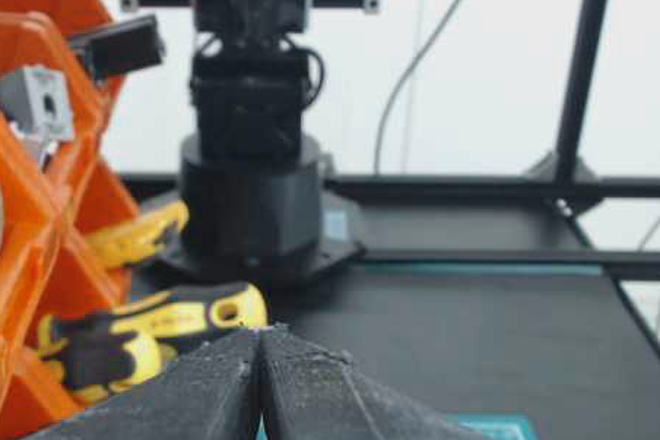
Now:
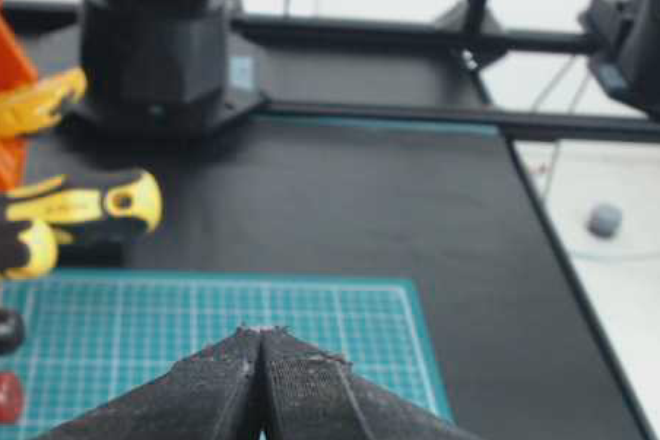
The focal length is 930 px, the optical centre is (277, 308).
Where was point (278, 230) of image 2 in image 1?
[381, 371]
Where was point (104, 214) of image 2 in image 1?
[209, 325]
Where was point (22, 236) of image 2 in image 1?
[127, 346]
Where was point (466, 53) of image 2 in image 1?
[560, 201]
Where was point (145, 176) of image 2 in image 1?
[250, 288]
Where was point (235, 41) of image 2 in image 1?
[328, 198]
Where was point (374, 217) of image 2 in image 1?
[480, 356]
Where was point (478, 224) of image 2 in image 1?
[591, 361]
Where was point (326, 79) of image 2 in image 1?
[420, 230]
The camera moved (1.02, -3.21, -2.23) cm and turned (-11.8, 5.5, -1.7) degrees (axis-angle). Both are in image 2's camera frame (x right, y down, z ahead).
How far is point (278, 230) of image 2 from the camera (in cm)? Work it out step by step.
Match in image 1: (381, 371)
Lens distortion: small
Without the rotation = (381, 371) rotated by (11.8, -5.5, 1.7) degrees = (292, 180)
Disparity in y = 180 - 230 = -50 px
Pixels from centre = 180 - 308 = -128 px
Depth = (focal length · move down - pixels from centre · move ahead) / disparity = (930 · (-3.21) - (-128) · (-2.23)) / (-50) = (-2985.3 - 285.44) / (-50) = -3270.74 / (-50) = 65.4 cm
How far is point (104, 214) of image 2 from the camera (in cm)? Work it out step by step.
Match in image 1: (209, 325)
Lens distortion: small
Without the rotation = (209, 325) rotated by (11.8, -5.5, 1.7) degrees = (118, 127)
Disparity in y = 127 - 214 = -87 px
Pixels from centre = 127 - 308 = -181 px
Depth = (focal length · move down - pixels from centre · move ahead) / disparity = (930 · (-3.21) - (-181) · (-2.23)) / (-87) = (-2985.3 - 403.63) / (-87) = -3388.93 / (-87) = 39.0 cm
